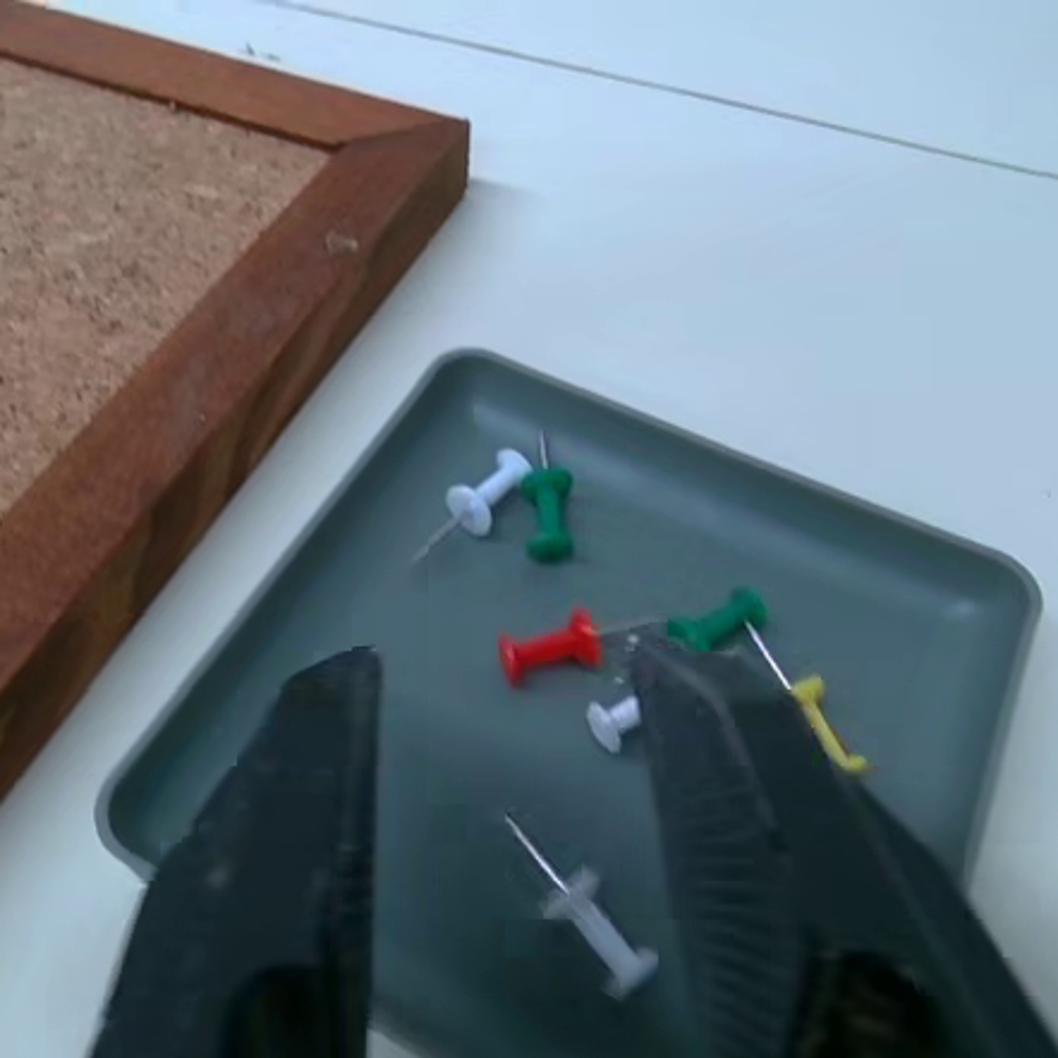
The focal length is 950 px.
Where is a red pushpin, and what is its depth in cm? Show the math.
Pixel: (554, 652)
Opposite edges: (502, 658), (600, 634)
Span in the image = √((600 − 502)² + (658 − 634)²) = 101 px
Real span ≈ 1.5 cm
Depth = focal length × real span / span in the image = 950 × 1.5 / 101 = 14.1 cm
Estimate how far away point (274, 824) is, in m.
0.07
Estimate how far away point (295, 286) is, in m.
0.16
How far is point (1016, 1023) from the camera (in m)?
0.06
